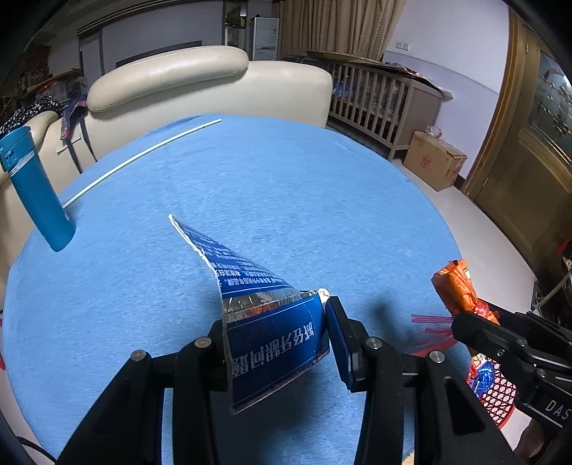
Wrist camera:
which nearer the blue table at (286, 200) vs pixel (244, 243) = pixel (244, 243)
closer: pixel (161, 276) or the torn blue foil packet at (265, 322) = the torn blue foil packet at (265, 322)
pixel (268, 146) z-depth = 435 mm
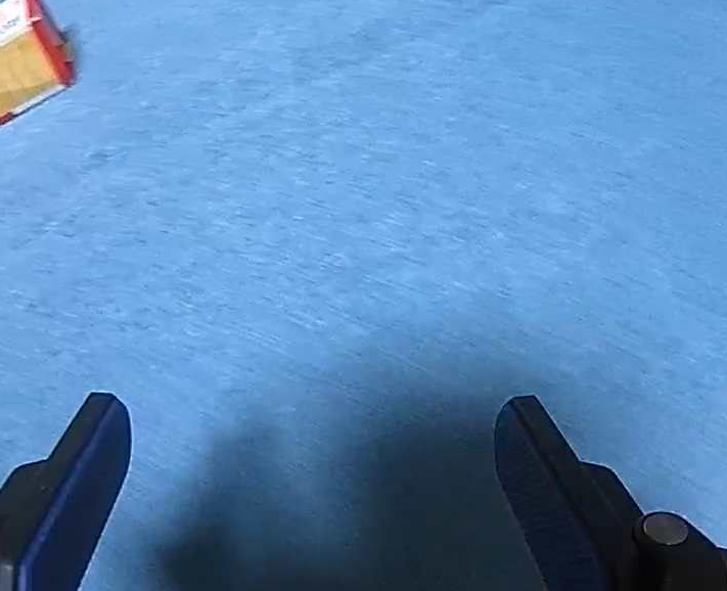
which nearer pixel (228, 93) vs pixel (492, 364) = pixel (492, 364)
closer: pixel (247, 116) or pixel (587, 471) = pixel (587, 471)
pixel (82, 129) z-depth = 283 mm
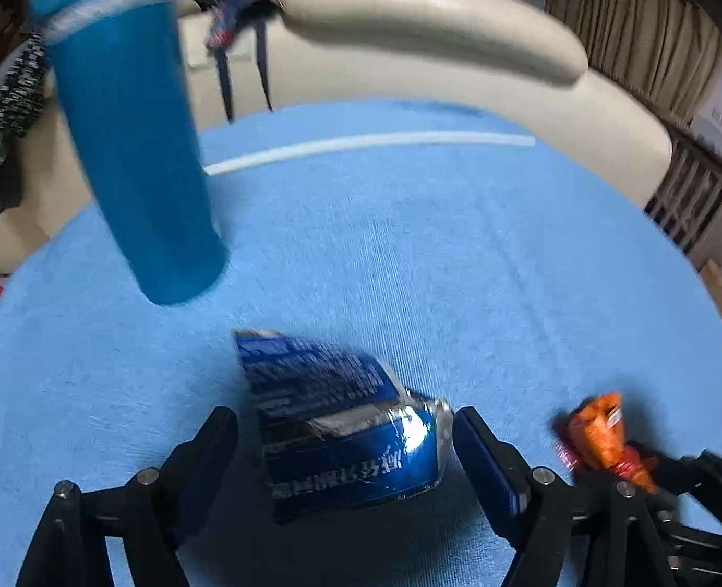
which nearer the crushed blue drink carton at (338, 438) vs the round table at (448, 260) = the crushed blue drink carton
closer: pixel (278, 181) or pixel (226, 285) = pixel (226, 285)
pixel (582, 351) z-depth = 176 mm
